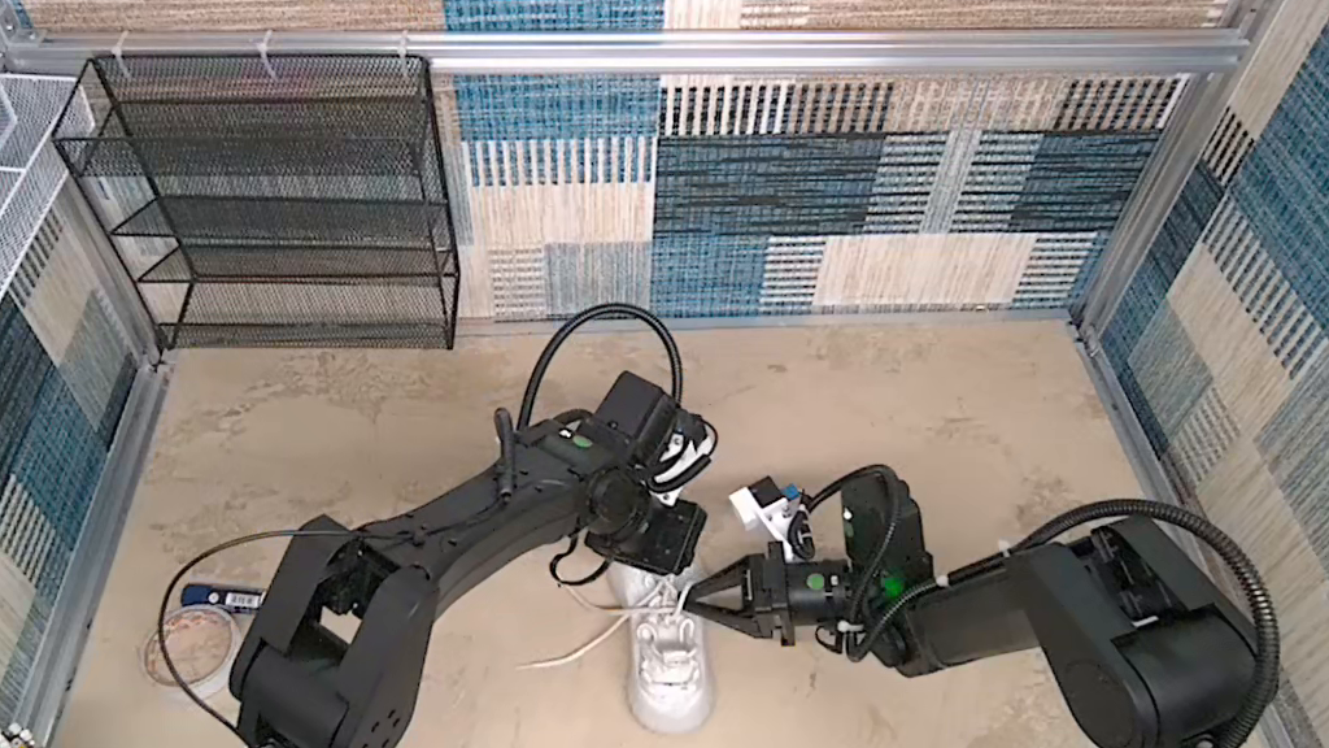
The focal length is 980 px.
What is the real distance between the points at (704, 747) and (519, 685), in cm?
18.1
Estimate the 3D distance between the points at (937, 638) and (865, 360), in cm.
50.7
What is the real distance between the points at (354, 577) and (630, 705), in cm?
40.9
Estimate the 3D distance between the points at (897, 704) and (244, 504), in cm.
70.0
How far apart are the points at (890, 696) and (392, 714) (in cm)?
54.3
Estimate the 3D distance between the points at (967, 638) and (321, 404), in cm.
76.1
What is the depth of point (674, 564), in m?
0.84
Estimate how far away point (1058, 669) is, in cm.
57.7
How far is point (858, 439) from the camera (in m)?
1.12
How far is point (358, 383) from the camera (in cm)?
117.7
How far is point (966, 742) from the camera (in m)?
0.90
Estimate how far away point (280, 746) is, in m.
0.58
